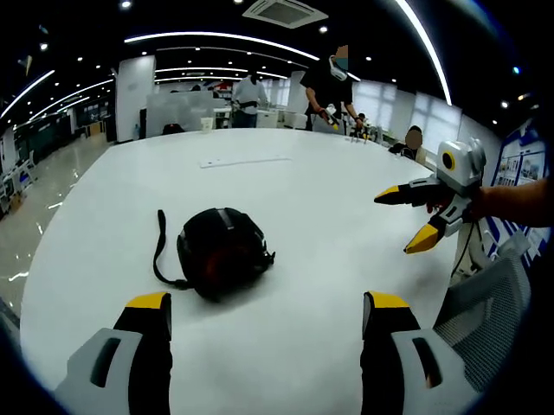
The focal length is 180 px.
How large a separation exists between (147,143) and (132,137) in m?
4.969

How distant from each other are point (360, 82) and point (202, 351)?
23.839ft

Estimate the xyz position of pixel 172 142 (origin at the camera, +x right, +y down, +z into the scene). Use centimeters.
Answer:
(-46.1, -31.7, 71.1)

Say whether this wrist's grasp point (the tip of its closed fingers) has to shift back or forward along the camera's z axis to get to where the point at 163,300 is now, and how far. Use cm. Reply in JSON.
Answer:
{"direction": "back", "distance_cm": 3.6}

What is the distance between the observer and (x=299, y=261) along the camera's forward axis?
242mm

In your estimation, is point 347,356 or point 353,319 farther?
point 353,319

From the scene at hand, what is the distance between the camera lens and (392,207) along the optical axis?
16.61 inches

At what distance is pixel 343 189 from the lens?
1.511 ft

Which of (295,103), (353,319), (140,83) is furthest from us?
(295,103)

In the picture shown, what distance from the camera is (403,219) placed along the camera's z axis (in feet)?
1.230

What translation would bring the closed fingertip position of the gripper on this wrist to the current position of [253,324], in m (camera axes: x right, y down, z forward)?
(-0.024, 0.059, 0.046)

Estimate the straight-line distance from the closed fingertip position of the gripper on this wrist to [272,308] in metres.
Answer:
0.081

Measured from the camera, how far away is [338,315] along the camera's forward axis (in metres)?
0.176

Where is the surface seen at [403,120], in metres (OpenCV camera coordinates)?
(3.910, -2.697, 3.912)

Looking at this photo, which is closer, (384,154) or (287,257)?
(287,257)

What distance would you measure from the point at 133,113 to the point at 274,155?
5.537m

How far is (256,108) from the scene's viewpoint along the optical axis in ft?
9.416

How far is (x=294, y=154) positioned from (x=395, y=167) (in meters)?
0.644

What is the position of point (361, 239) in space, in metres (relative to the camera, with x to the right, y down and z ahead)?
(0.156, 0.051, 0.293)

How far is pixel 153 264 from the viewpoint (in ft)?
0.611

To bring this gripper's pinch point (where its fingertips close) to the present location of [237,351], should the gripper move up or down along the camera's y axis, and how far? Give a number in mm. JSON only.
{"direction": "down", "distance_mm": 76}

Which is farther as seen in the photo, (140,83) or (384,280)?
(140,83)

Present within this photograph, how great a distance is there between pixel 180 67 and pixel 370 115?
6740 millimetres

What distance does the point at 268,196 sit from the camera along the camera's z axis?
380 millimetres

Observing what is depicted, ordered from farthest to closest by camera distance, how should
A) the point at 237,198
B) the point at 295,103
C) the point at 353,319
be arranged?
the point at 295,103 > the point at 237,198 > the point at 353,319

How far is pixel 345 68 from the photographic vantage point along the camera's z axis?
1151 mm

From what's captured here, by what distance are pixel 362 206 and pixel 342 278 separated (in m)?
0.237
